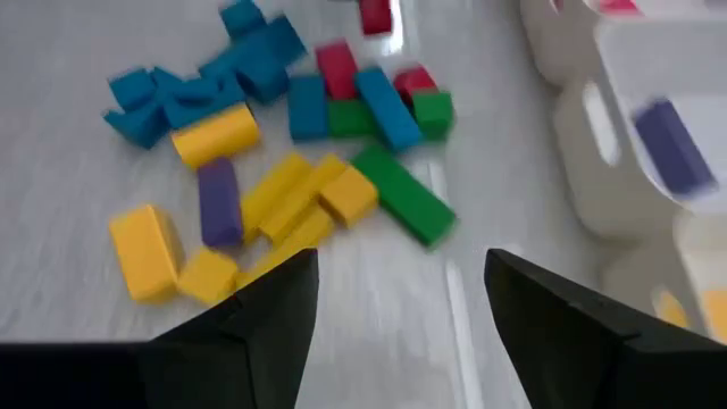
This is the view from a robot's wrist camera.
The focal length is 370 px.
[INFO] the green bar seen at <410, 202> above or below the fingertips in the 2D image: above
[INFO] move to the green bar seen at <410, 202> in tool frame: right by 0.9 inches, down by 1.4 inches and forward by 6.0 inches
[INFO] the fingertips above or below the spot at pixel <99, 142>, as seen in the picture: below
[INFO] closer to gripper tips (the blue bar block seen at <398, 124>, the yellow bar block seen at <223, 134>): the blue bar block
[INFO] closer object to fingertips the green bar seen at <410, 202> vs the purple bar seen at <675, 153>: the green bar
